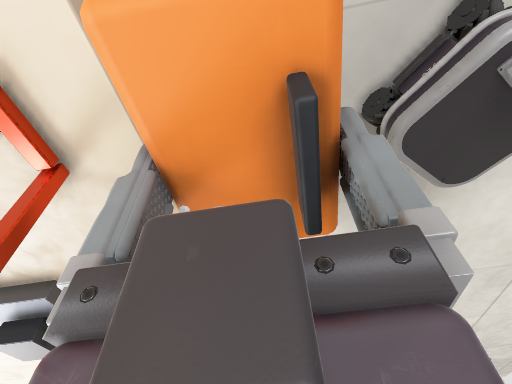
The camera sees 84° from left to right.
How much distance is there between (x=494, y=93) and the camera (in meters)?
0.74

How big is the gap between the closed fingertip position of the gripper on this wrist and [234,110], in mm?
42

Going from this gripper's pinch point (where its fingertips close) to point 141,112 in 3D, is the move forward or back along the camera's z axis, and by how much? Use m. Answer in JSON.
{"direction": "back", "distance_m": 0.042}

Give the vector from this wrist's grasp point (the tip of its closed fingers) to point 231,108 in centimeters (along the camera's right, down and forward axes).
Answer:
(-0.6, -0.8, -4.2)

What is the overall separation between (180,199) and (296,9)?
99 millimetres

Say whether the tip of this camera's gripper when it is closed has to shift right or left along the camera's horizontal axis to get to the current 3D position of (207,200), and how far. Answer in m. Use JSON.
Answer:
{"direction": "left", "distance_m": 0.022}

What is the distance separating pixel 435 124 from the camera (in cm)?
79.2

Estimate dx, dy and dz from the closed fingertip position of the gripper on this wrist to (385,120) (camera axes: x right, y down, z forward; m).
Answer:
(0.399, -0.193, 0.709)

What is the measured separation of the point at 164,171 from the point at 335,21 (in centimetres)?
9.4

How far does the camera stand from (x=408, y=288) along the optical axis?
61mm

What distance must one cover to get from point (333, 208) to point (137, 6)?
4.92 inches

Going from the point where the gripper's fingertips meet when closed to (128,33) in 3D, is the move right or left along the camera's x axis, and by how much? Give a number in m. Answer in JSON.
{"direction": "left", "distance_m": 0.039}

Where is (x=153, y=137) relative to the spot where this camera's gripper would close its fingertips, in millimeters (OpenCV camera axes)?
(-40, 2, -34)

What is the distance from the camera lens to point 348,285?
6.3 centimetres

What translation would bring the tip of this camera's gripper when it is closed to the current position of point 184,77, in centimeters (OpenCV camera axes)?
(-2.3, -1.7, -5.1)

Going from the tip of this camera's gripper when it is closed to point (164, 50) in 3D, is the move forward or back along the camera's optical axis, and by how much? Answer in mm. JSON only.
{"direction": "back", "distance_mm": 57}

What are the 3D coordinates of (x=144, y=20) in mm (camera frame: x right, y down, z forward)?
(-36, -56, 93)

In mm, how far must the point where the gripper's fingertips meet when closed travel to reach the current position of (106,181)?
158

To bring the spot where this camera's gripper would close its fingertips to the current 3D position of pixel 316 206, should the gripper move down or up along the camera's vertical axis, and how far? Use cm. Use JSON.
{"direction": "down", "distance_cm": 3.1}

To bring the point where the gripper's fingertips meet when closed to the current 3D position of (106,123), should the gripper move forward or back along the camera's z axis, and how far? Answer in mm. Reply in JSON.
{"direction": "forward", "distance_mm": 55}
